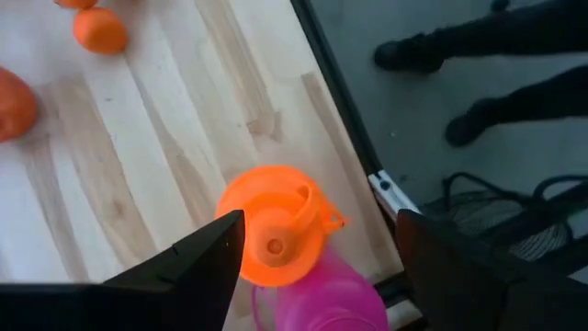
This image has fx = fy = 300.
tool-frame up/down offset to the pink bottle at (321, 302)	0.08 m down.
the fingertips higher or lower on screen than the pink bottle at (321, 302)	Higher.
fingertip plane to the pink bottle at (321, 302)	0.05 m.
